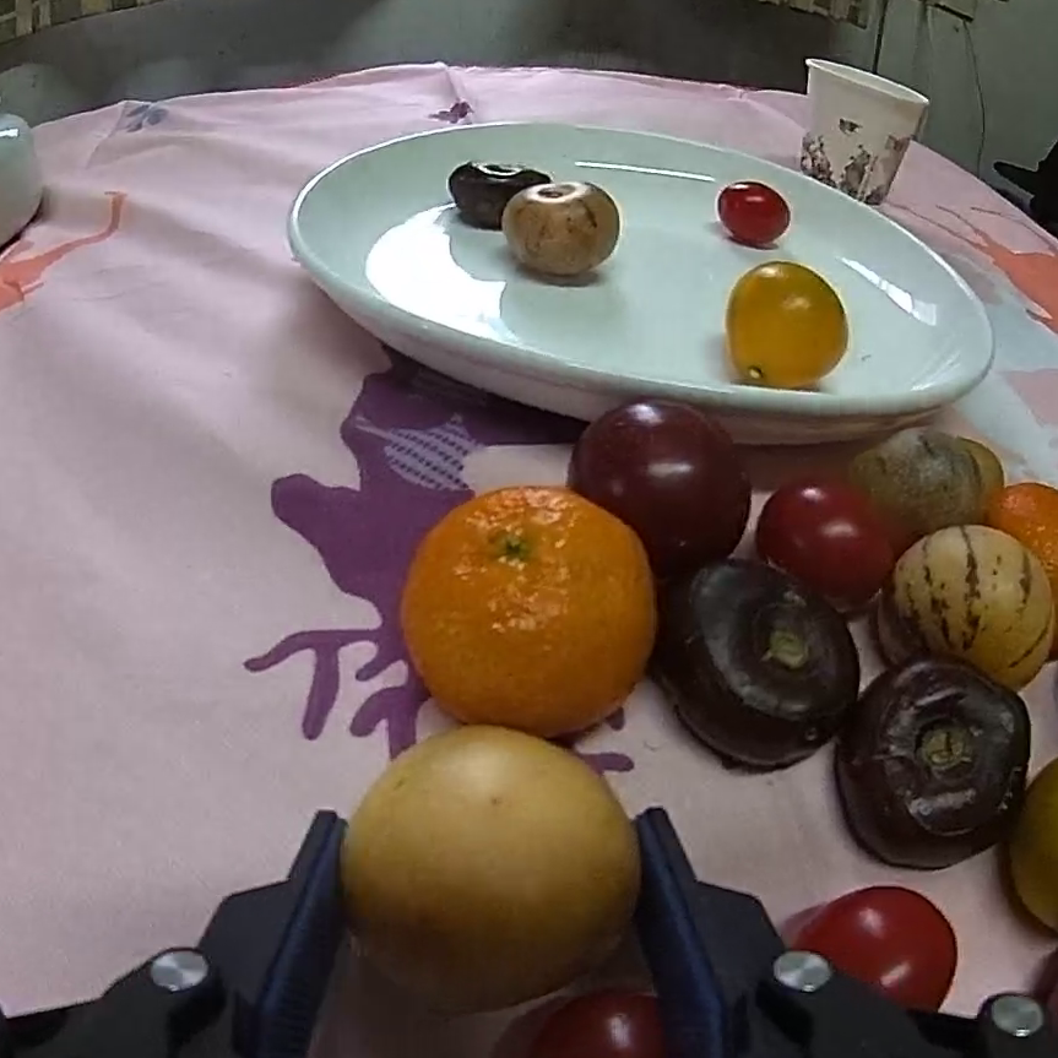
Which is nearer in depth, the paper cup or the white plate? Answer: white plate
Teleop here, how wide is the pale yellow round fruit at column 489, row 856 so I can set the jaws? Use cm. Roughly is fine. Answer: 4
